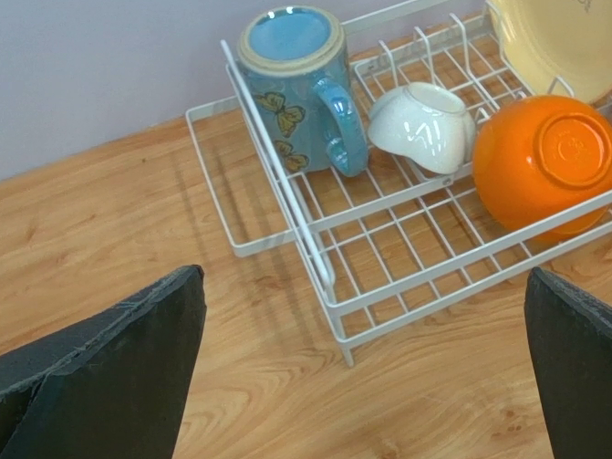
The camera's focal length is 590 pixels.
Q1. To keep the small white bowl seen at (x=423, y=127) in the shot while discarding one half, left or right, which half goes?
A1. left

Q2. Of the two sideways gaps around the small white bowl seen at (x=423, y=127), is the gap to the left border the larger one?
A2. yes

